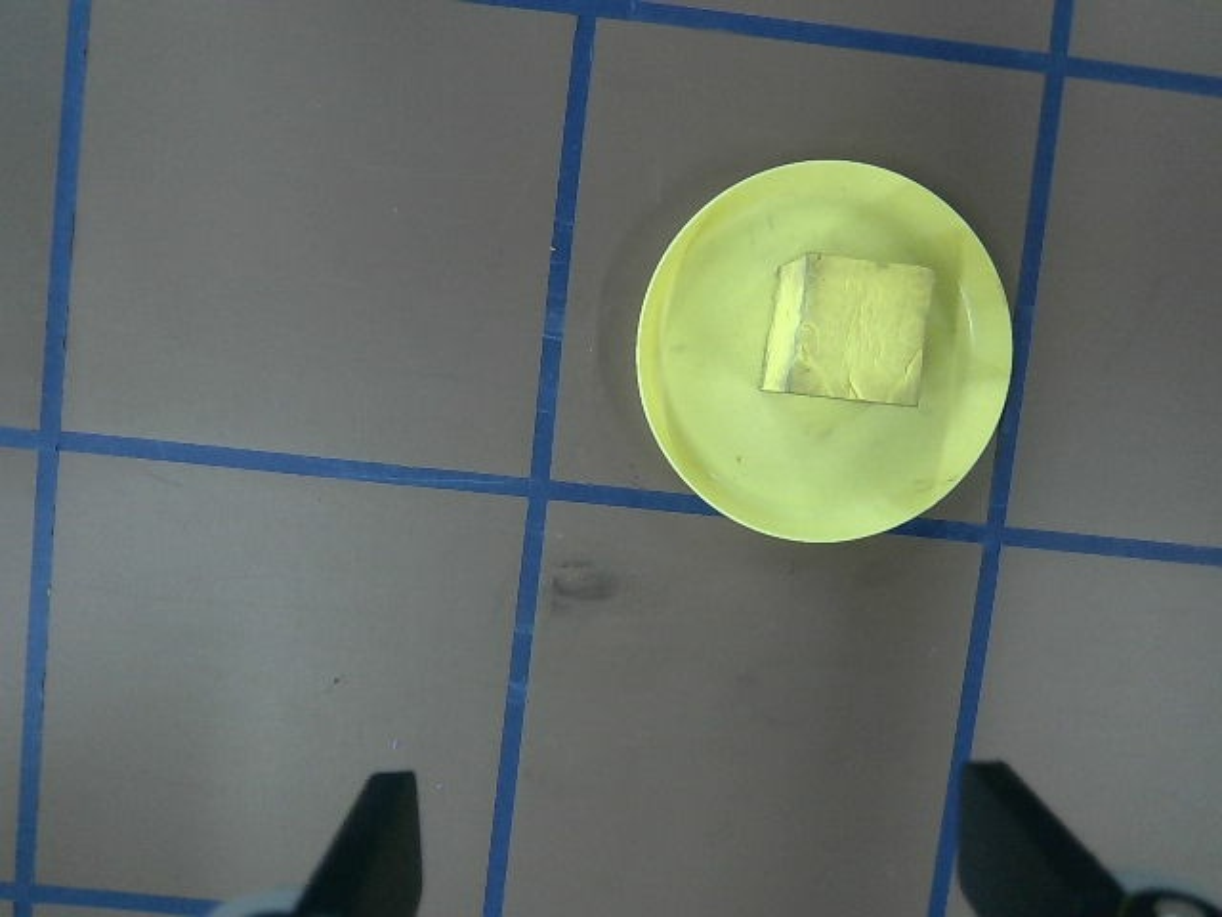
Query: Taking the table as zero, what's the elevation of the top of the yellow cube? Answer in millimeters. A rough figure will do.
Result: Its top is 62 mm up.
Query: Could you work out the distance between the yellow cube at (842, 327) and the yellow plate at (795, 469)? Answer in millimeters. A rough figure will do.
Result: About 90 mm.
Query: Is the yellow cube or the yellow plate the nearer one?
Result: Closer: the yellow cube
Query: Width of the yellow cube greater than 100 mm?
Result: nope
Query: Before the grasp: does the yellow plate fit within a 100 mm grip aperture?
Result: nope
